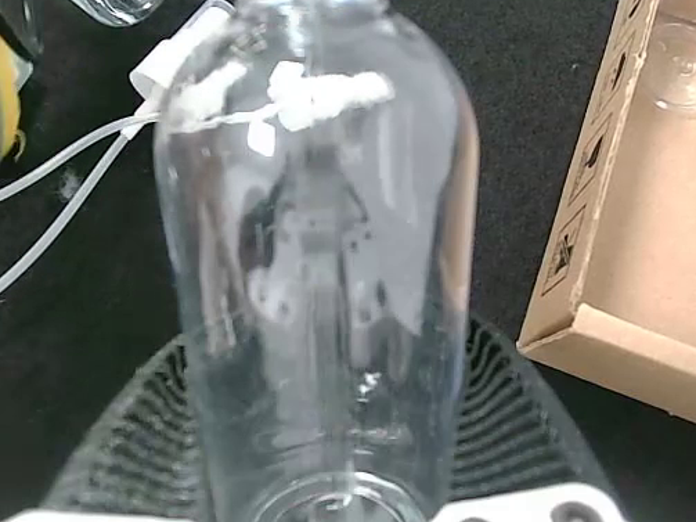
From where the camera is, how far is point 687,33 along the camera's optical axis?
0.765 feet

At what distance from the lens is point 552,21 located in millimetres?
227

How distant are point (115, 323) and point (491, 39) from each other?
0.162 m

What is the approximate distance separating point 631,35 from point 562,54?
3.2 centimetres

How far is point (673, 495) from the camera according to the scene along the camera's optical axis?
18.3 centimetres

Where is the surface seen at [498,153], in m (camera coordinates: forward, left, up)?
(0.213, -0.052, 0.037)

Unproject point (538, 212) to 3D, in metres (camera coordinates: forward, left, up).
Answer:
(0.206, -0.063, 0.016)

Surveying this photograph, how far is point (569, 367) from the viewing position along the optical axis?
18.6 cm

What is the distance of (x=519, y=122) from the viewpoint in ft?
0.708

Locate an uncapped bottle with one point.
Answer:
[328,162]

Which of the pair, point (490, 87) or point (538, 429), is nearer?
point (538, 429)

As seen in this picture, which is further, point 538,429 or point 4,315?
point 4,315

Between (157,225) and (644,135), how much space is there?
17.6 cm

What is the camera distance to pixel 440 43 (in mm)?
225

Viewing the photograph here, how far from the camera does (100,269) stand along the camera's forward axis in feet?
0.672

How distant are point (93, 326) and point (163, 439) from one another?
89 mm

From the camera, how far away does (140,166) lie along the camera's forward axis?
214 millimetres
